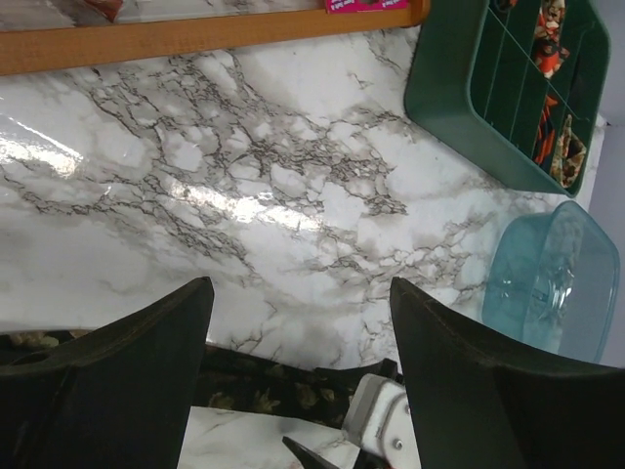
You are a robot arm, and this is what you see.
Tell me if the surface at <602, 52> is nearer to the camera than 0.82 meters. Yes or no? Yes.
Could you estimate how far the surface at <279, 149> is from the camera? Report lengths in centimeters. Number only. 33.0
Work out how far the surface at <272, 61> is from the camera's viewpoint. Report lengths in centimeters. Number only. 31.6
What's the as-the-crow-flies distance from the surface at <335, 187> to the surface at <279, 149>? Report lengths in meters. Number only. 0.071
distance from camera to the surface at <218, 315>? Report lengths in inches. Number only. 12.4
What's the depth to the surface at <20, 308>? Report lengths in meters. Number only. 0.235
